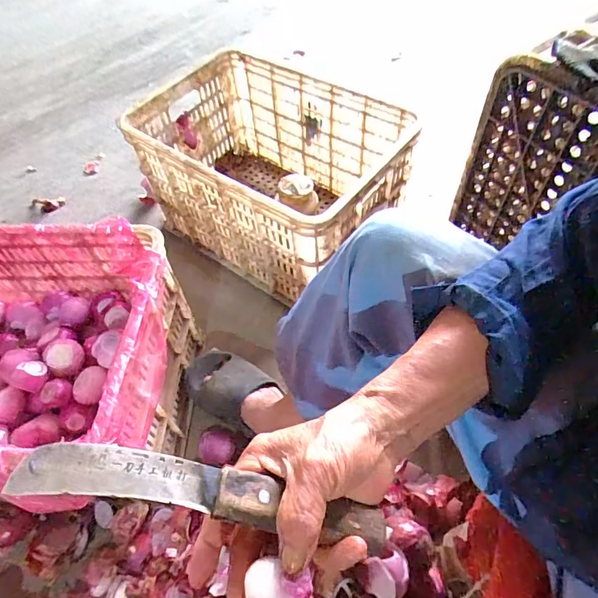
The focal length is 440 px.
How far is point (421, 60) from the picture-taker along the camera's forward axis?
61.3 cm

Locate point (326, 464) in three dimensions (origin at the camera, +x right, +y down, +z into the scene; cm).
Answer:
(1.6, 9.8, 25.7)

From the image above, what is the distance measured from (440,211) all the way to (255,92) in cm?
54.7

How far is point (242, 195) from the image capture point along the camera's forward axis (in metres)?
0.736

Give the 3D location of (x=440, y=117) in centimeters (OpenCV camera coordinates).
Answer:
(25.7, -33.0, 79.8)

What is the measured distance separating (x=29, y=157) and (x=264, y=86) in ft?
2.686

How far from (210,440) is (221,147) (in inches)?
28.48

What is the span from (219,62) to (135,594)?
1.077m

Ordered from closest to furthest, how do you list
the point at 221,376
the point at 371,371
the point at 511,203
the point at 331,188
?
the point at 371,371 < the point at 511,203 < the point at 221,376 < the point at 331,188

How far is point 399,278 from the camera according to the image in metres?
0.404

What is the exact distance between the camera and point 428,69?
64.0 centimetres

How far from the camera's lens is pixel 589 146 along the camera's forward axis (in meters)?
0.502

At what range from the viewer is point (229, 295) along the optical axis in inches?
37.04

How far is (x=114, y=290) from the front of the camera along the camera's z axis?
2.543ft

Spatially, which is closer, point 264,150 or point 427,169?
point 427,169

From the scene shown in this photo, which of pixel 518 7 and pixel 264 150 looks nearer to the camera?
pixel 518 7

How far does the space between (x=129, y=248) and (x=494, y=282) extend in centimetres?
54.8

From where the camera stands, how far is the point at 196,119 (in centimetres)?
102.0

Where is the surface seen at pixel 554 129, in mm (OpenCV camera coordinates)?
(296, -197, 509)

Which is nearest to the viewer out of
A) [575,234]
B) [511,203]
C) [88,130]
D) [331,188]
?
[575,234]

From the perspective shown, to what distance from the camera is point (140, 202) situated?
1122 millimetres

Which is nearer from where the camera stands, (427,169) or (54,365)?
(54,365)

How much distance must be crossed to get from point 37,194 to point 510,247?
122.9cm
